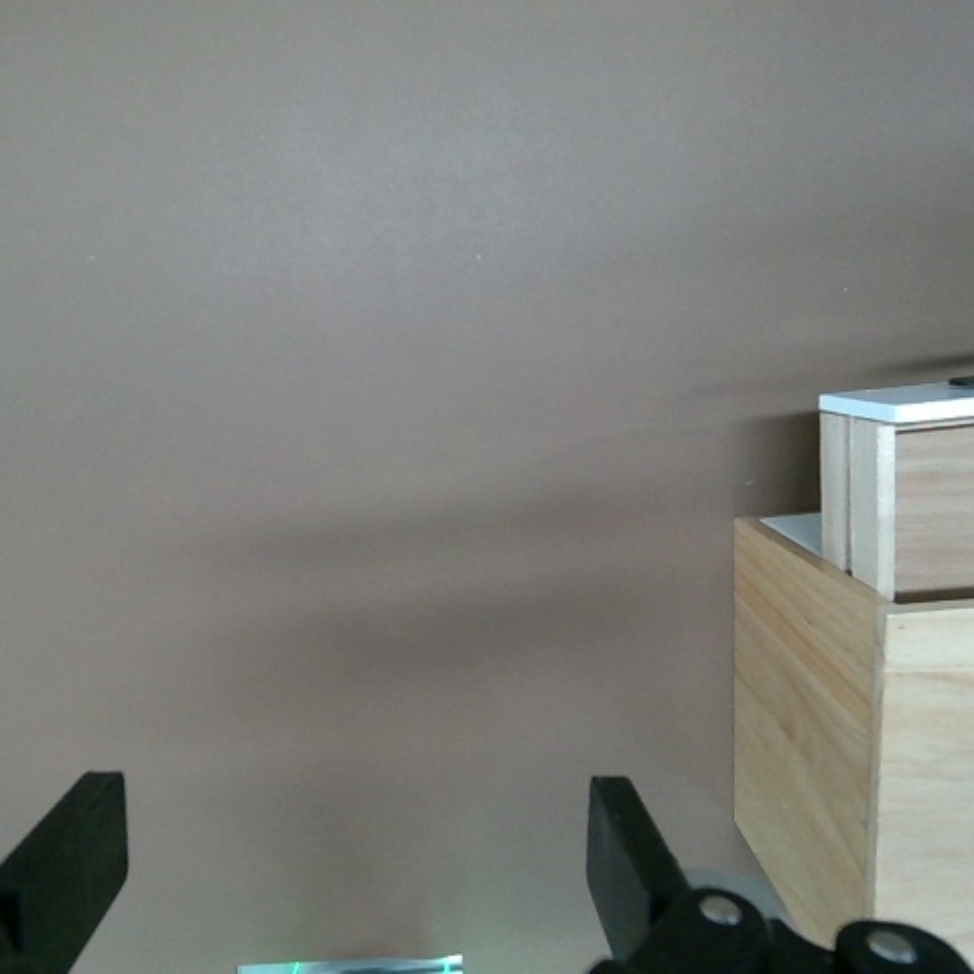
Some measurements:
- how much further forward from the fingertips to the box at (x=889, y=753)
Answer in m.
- Around 0.224 meters forward.
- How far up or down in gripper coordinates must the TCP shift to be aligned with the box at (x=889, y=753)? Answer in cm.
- For the arm to point straight at the box at (x=889, y=753), its up/down shift in the end effector's frame is 8.8 centimeters down.
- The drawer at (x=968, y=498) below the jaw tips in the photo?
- No.
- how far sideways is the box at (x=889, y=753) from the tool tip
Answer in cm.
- Close to 25.3 centimeters right.
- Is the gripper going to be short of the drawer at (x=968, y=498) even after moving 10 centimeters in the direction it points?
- Yes
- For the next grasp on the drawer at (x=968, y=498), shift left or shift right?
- The drawer at (x=968, y=498)? right.
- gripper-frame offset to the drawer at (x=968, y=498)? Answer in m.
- Move the gripper 0.330 meters right, 0.036 meters up and 0.287 meters forward.
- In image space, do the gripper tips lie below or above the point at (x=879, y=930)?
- In the frame, the gripper tips are above the point at (x=879, y=930).
